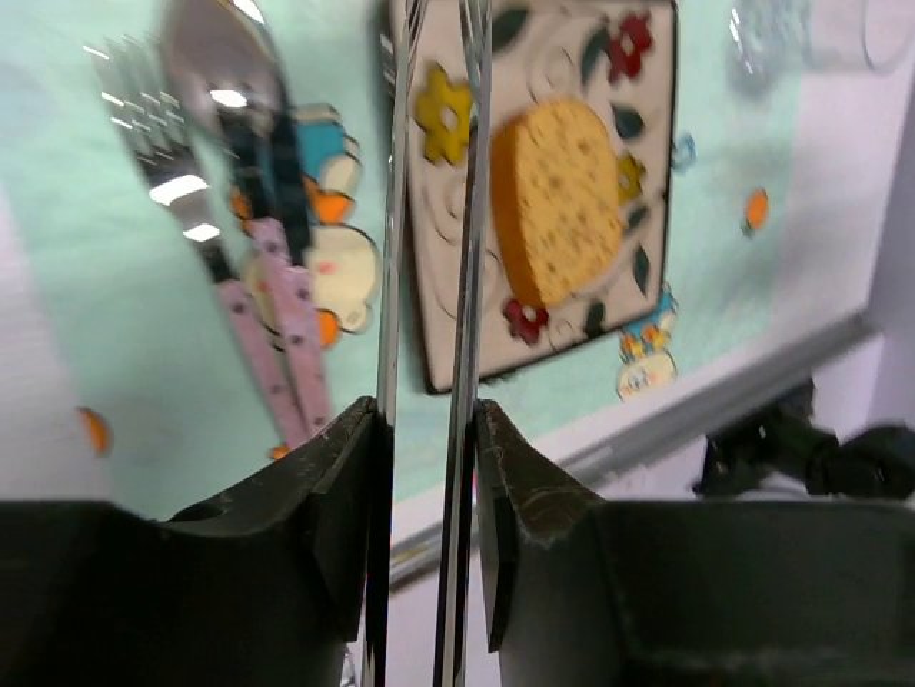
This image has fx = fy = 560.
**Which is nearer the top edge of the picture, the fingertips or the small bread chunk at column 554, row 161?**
the small bread chunk at column 554, row 161

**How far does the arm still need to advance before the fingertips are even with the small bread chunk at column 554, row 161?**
0.192 meters

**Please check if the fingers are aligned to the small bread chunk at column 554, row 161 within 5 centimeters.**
no

